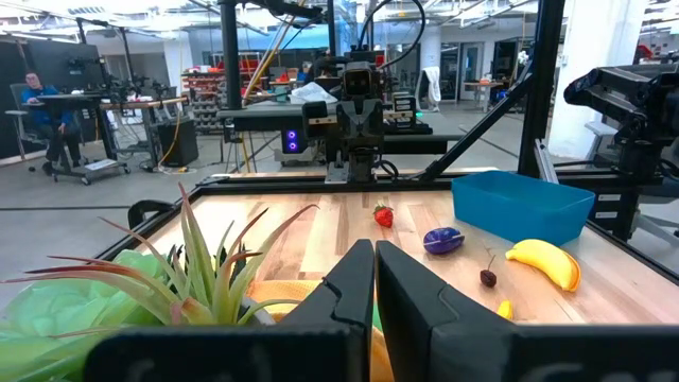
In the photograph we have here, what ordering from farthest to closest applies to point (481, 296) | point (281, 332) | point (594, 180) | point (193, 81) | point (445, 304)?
1. point (193, 81)
2. point (594, 180)
3. point (481, 296)
4. point (445, 304)
5. point (281, 332)

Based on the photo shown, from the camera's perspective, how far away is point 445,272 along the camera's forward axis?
480 mm

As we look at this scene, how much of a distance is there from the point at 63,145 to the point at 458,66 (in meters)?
4.279

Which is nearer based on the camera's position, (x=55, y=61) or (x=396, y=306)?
(x=396, y=306)

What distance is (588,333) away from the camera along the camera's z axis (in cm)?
3.5

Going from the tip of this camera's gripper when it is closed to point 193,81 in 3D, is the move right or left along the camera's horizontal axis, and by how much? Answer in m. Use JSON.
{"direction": "left", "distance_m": 1.724}

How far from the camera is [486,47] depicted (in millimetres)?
3896

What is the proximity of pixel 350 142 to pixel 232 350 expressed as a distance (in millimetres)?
709

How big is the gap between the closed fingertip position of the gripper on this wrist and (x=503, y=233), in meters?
0.524

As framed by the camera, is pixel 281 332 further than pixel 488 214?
No

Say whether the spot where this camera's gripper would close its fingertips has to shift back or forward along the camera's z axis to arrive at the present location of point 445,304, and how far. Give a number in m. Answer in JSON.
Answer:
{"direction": "back", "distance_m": 0.044}

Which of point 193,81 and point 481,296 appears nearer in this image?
point 481,296

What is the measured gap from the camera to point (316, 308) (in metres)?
0.064

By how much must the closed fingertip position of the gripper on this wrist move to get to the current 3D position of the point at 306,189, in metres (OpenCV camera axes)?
(-0.094, -0.026, 0.696)

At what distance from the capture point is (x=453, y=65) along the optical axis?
3.911 metres

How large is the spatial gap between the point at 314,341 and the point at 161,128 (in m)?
4.003

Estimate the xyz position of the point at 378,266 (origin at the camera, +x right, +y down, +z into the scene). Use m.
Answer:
(0.010, 0.020, 0.091)

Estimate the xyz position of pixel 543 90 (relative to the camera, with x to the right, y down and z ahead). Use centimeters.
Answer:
(39.5, -19.9, 66.8)

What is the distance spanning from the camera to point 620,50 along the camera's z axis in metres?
2.965

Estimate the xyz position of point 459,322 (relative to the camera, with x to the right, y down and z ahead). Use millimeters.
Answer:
(20, 22, 58)

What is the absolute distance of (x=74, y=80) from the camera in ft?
11.342

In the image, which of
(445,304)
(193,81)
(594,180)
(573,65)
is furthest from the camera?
(193,81)

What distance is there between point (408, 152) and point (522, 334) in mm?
1188

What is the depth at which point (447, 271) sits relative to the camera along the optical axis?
0.480m

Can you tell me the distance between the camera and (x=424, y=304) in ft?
0.215

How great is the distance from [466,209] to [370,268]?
22.75 inches

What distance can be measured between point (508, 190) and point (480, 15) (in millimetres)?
3864
